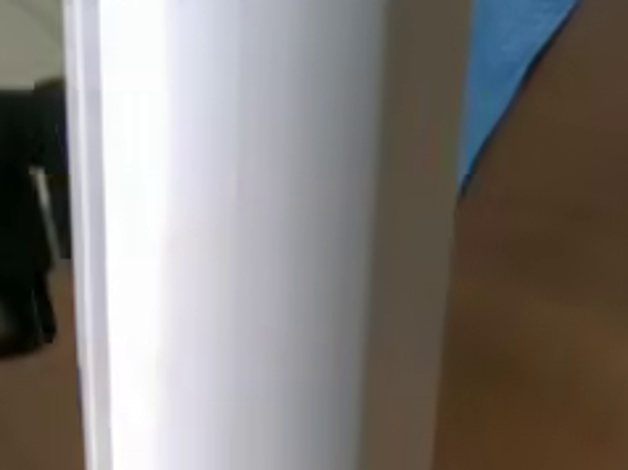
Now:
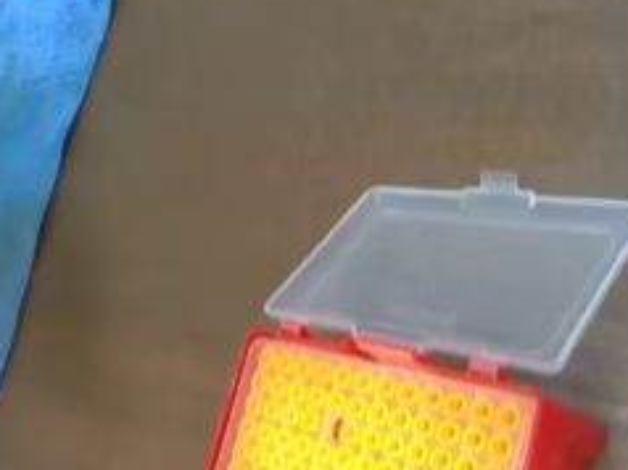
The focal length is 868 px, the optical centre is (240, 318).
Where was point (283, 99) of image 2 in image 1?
out of view
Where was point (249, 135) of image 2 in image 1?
out of view
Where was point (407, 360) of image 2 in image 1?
out of view
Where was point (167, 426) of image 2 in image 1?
out of view
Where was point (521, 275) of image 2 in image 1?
out of view
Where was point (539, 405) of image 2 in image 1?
out of view
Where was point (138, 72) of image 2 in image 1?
out of view
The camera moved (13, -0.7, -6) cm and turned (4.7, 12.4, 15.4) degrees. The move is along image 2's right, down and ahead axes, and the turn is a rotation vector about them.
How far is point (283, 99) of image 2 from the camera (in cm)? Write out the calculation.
In image 1: out of view, so can't triangulate
Depth ≈ 44.2 cm
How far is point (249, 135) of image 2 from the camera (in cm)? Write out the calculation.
In image 1: out of view, so can't triangulate
Depth ≈ 45.3 cm
